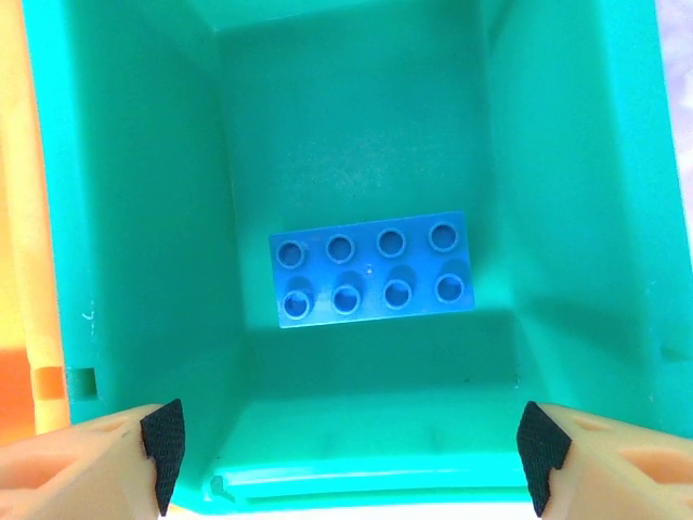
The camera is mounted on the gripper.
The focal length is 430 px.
the blue brick @ (371, 268) relative to gripper (cm; count left and down and forward as positive): -1, -1, +5
the green bin @ (130, 217) lateral position vs fingertips (cm; positive means left): +6
the green bin @ (130, 217) along-axis distance ahead of gripper (cm): 3
